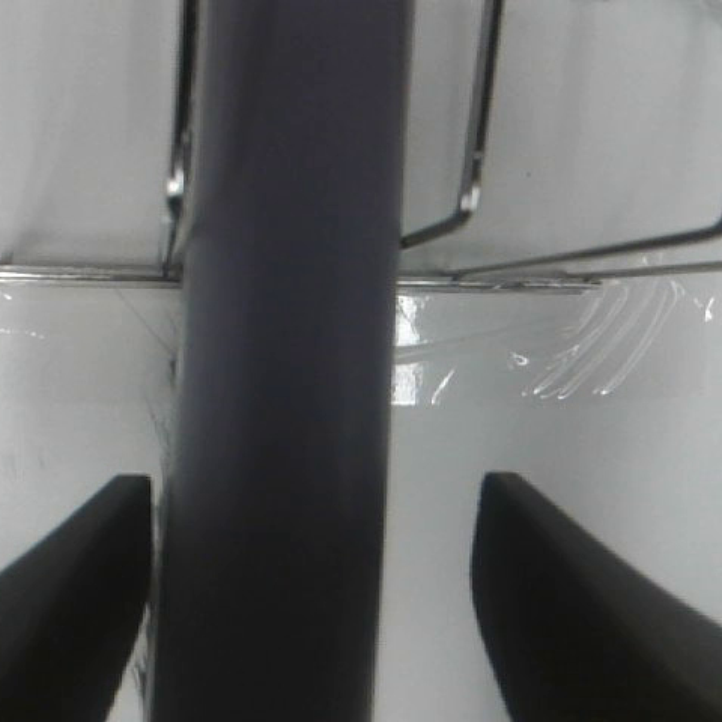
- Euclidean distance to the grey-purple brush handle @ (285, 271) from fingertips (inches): 1.8
